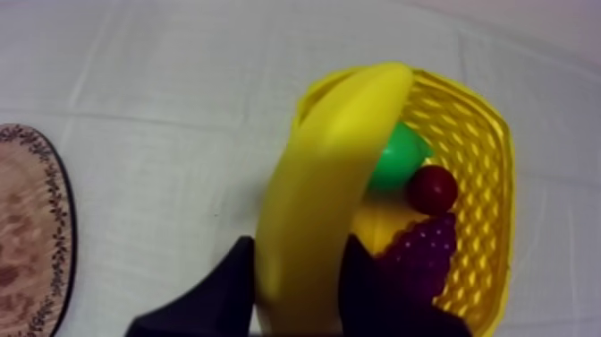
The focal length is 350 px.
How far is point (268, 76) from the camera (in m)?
0.347
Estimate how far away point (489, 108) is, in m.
0.238
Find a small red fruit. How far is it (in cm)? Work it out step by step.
Pixel: (433, 188)
Opposite edges: (414, 208), (450, 173)
Size in the image = sqrt((450 - 414)**2 + (208 - 173)**2) = 50 px
Actual size ~ 4.2 cm
Distance = focal length * actual size / size in the image = 350 * 4.2 / 50 = 29.4 cm
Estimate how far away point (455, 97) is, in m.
0.249
